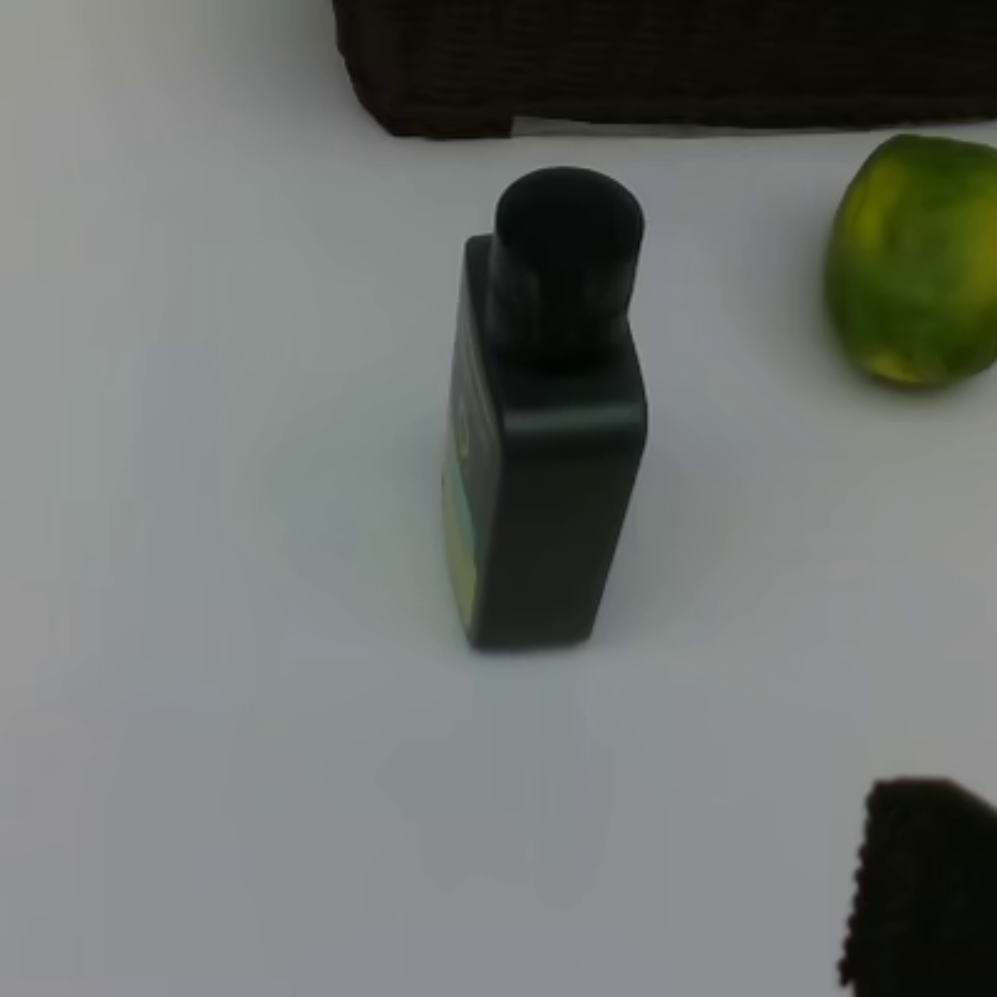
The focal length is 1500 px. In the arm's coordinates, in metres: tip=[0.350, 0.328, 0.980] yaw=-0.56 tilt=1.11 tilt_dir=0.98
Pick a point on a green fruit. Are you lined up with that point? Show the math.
Green fruit: pixel (943, 224)
Where the gripper would land if it went straight down: below the picture
Offset right in the picture ≈ 0.176 m
Offset up in the picture ≈ 0.277 m
Picture right, in the arm's axes = (cos(yaw), sin(yaw)) = (cos(-0.56), sin(-0.56)) = (0.847, -0.531)
Picture up, in the arm's axes = (-sin(yaw), cos(yaw)) = (0.531, 0.847)
Move = offset right × picture right + offset up × picture up = 0.176 × (0.847, -0.531) + 0.277 × (0.531, 0.847) = (0.296, 0.141) m
Target = tip + move = (0.350, 0.328) + (0.296, 0.141) = (0.646, 0.469) m
Length of the move = √(0.296² + 0.141²) = 0.328 m
Lined up (within 0.02 m)? 0.328 ≥ 0.02, so no
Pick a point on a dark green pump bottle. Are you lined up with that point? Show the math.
Dark green pump bottle: pixel (546, 388)
Where the gripper would land if it went straight down: below the picture
Offset right in the picture ≈ 0.047 m
Offset up in the picture ≈ 0.173 m
Picture right, in the arm's axes = (cos(yaw), sin(yaw)) = (cos(-0.56), sin(-0.56)) = (0.847, -0.531)
Picture up, in the arm's axes = (-sin(yaw), cos(yaw)) = (0.531, 0.847)
Move = offset right × picture right + offset up × picture up = 0.047 × (0.847, -0.531) + 0.173 × (0.531, 0.847) = (0.132, 0.122) m
Target = tip + move = (0.350, 0.328) + (0.132, 0.122) = (0.482, 0.450) m
Length of the move = √(0.132² + 0.122²) = 0.180 m
Lined up (within 0.02 m)? 0.180 ≥ 0.02, so no
